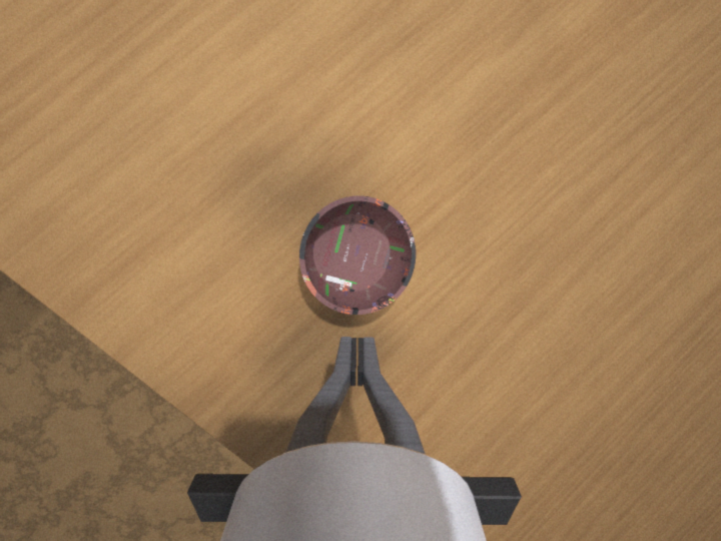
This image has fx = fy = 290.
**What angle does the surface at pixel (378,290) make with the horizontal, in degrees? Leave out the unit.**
70

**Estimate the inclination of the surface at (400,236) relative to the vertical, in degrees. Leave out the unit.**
13

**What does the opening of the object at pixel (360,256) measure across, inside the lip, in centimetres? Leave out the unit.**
7.1

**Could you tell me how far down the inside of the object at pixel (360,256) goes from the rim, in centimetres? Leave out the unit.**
2.6

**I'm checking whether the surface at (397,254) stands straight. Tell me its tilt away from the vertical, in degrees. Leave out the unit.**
20

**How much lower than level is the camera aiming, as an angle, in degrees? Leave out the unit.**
76

